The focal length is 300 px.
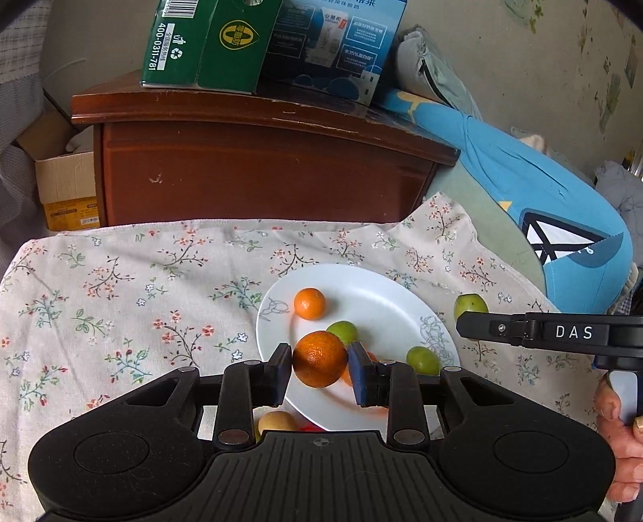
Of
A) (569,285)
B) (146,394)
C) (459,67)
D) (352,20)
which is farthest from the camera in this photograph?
(459,67)

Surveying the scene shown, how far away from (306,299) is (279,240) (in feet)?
0.357

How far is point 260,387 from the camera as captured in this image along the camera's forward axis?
107 mm

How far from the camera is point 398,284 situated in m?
0.344

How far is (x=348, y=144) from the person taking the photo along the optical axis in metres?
0.331

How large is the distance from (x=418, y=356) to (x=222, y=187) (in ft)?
0.880

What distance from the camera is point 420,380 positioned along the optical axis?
9.8cm

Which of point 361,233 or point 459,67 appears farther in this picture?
point 459,67

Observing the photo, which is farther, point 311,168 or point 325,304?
point 311,168

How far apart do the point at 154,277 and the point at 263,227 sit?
0.151 meters

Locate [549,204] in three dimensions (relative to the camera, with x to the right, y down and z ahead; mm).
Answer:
(271, -87, 274)

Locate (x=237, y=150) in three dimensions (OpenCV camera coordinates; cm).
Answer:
(-8.9, -13.4, 28.6)

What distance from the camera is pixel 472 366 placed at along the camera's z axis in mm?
289

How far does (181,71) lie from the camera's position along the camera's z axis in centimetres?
20.1

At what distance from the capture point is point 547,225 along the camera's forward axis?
0.279m

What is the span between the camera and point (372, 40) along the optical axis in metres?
0.402

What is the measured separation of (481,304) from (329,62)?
47.8 cm

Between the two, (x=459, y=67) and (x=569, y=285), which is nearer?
(x=569, y=285)

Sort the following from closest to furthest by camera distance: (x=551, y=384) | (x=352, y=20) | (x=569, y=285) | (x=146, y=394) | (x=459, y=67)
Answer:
(x=146, y=394), (x=569, y=285), (x=551, y=384), (x=352, y=20), (x=459, y=67)

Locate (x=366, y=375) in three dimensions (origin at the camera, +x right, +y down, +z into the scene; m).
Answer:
(0.017, 0.038, 0.112)

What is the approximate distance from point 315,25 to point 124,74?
33.2 cm

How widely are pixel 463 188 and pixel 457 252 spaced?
0.317 feet

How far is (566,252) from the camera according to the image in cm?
26.0
